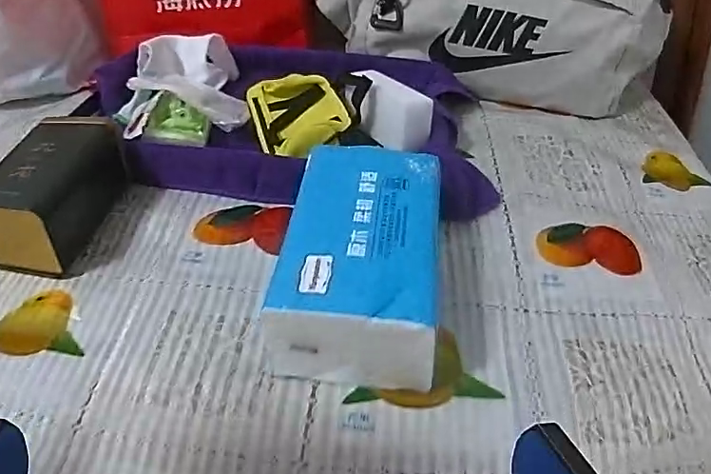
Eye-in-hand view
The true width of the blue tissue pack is 0.085 metres.
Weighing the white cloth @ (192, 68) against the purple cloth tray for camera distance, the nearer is the purple cloth tray.
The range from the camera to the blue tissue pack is 0.286 metres.
